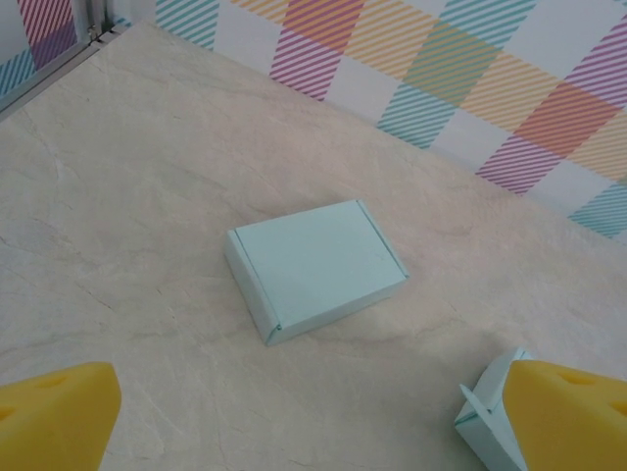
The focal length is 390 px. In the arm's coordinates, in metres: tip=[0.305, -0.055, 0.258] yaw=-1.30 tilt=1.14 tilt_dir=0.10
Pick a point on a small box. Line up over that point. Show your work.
Small box: pixel (312, 267)
Going straight down, the gripper lands: below the image
Offset right in the image ≈ 0.073 m
Offset up in the image ≈ 0.163 m
Image right, in the arm's axes = (cos(yaw), sin(yaw)) = (cos(-1.30), sin(-1.30)) = (0.267, -0.964)
Image up, in the arm's axes = (-sin(yaw), cos(yaw)) = (0.964, 0.267)
Move = offset right × image right + offset up × image up = 0.073 × (0.267, -0.964) + 0.163 × (0.964, 0.267) = (0.177, -0.027) m
Goal = tip + move = (0.305, -0.055) + (0.177, -0.027) = (0.482, -0.082) m
Distance to move = √(0.177² + (-0.027)²) = 0.179 m
Already lined up (within 0.02 m)? 0.179 ≥ 0.02, so no
